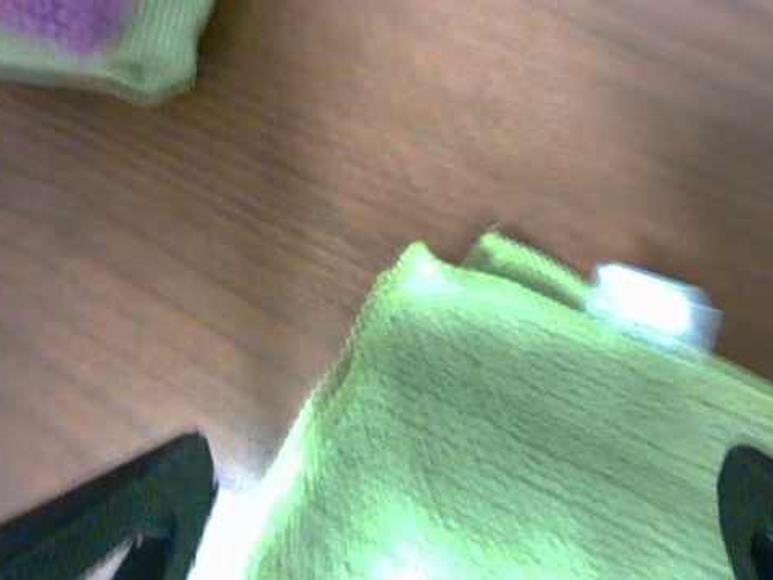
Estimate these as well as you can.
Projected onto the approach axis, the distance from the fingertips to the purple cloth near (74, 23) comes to 0.06 m.
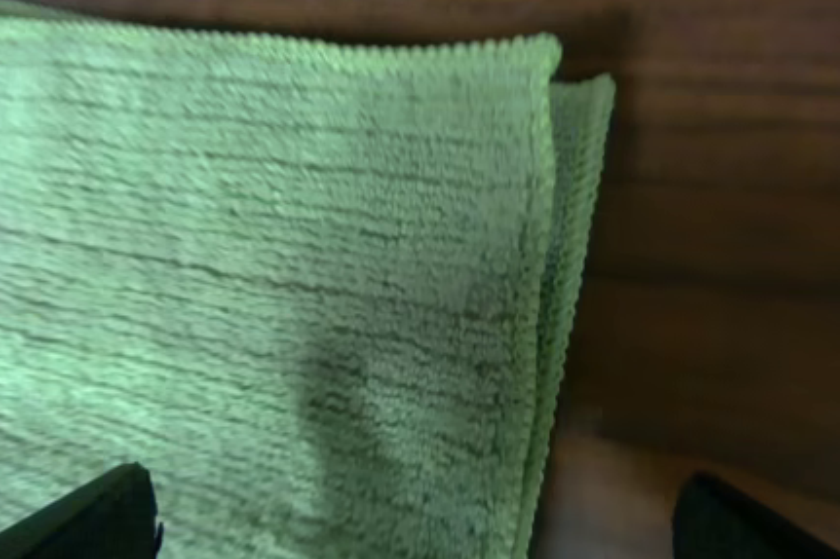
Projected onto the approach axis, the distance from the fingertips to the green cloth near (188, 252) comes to 0.06 m.
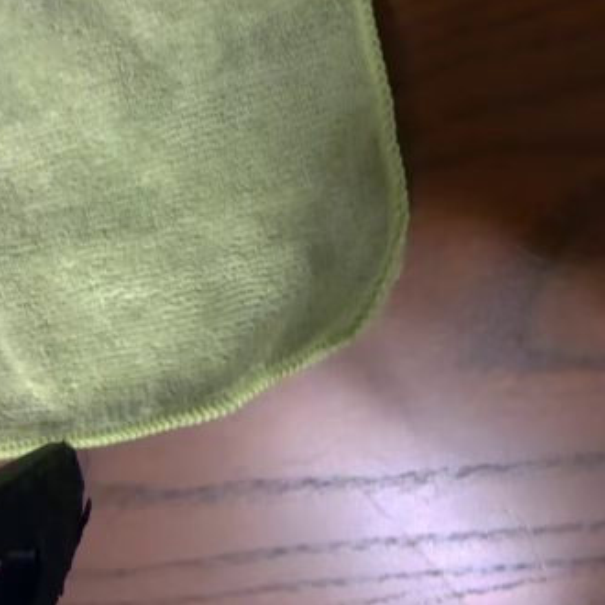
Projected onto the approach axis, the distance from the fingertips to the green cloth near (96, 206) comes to 0.09 m.
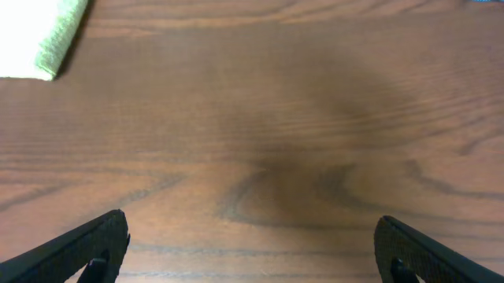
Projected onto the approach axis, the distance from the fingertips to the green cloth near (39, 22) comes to 0.25 m.
